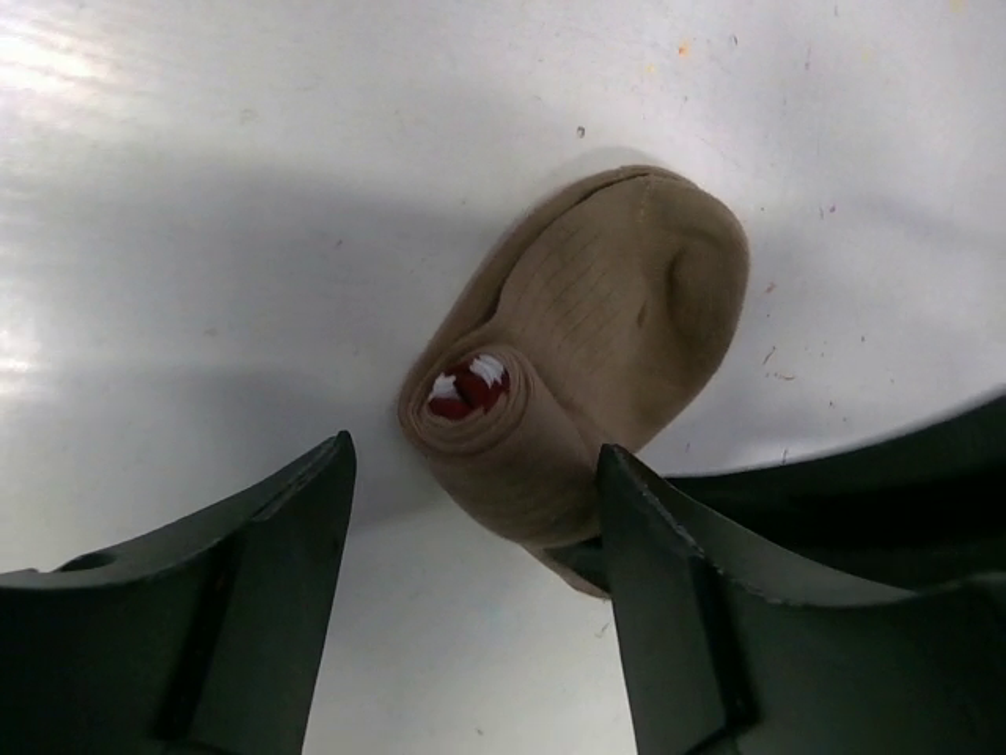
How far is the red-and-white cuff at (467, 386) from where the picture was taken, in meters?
The depth is 0.152 m.
